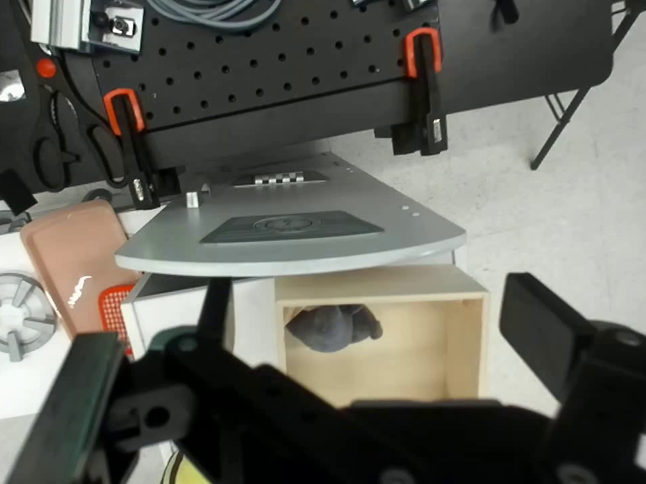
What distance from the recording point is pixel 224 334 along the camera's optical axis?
0.12 metres

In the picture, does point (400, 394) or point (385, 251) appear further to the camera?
point (400, 394)

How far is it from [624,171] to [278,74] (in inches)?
41.53

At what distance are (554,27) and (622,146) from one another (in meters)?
0.87

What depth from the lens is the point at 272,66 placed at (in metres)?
0.43

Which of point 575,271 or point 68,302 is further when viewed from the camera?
point 575,271

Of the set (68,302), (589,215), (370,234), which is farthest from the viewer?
(589,215)

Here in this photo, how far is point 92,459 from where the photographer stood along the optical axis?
80 mm

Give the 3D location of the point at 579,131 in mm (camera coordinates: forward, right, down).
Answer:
(1168, 574, -250)

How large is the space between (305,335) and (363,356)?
2.85 inches

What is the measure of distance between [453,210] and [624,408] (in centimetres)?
114.2

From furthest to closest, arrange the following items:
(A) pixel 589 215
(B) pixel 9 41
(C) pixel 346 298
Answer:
(A) pixel 589 215 → (B) pixel 9 41 → (C) pixel 346 298

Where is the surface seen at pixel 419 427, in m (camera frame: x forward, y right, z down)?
(0.092, 0.017, 0.034)

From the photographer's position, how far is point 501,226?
121.6 cm

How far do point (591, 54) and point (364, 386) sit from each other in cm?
35.5

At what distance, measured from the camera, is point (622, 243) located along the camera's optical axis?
1.24 m

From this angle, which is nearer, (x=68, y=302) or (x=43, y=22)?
(x=43, y=22)

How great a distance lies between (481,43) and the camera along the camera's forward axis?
1.475ft

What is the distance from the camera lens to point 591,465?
0.07m

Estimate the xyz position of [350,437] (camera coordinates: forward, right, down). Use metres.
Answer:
(0.077, 0.004, 0.030)

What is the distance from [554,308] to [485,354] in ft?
0.62

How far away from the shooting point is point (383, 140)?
1.15m

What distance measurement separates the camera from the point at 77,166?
455mm
